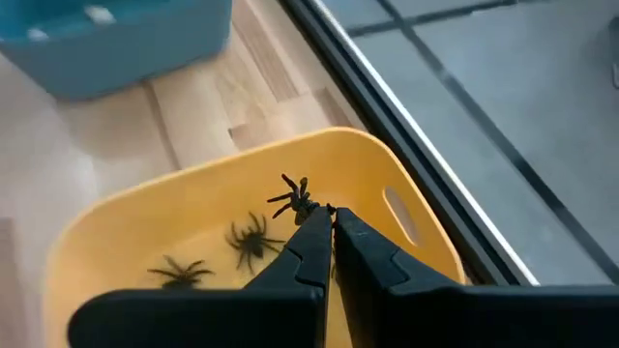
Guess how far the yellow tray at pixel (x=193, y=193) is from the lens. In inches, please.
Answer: 6.0 in
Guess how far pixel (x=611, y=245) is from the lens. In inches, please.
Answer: 47.2 in
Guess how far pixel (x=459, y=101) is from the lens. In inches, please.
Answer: 57.5 in
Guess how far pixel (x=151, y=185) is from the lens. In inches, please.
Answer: 5.3 in
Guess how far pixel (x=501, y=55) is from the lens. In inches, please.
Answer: 65.9 in
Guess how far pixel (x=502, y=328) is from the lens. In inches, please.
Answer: 1.4 in
